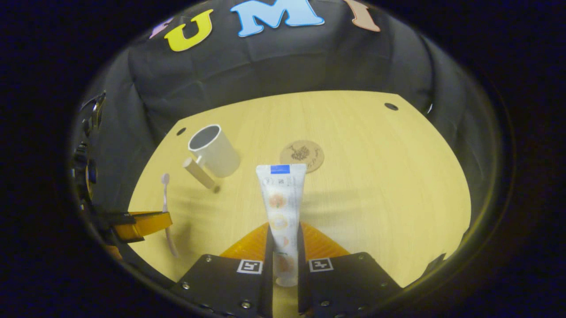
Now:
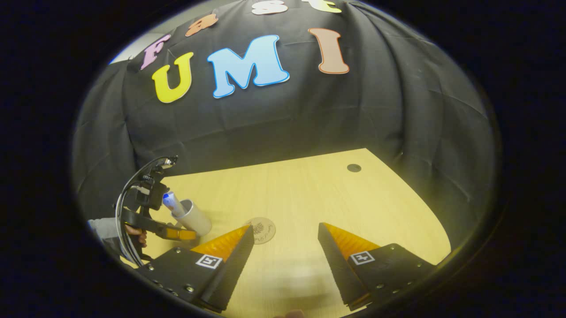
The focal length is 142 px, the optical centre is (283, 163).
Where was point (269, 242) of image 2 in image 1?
[319, 170]
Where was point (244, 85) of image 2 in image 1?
[274, 25]
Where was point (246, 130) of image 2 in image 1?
[276, 62]
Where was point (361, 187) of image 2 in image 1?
[400, 125]
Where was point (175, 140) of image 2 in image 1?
[192, 80]
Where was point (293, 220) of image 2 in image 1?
[342, 145]
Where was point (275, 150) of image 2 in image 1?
[307, 83]
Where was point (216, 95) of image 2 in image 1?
[241, 34]
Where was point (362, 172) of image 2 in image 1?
[400, 112]
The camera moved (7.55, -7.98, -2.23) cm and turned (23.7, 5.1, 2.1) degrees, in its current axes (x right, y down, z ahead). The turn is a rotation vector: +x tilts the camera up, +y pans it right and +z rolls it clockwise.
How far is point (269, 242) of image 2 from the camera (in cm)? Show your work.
Same point in image 1: (319, 170)
Lens distortion: too large to triangulate
Depth ≈ 25.7 cm
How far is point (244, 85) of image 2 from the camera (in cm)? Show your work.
Same point in image 1: (274, 25)
Lens distortion: too large to triangulate
Depth ≈ 49.7 cm
